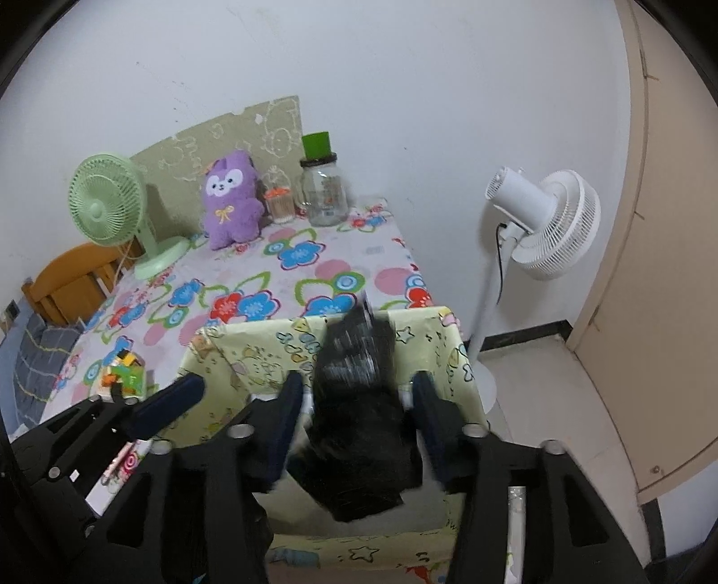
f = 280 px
Operator: How much distance separates the camera from pixel x=269, y=355? Measure in cm.
Robot: 20.5 cm
Operator: Would you say pixel x=370, y=91 or pixel x=391, y=199 is farther from the camera?
Robot: Pixel x=391, y=199
Operator: the depth at pixel x=413, y=195? Measure in cm.
Robot: 64.6 cm
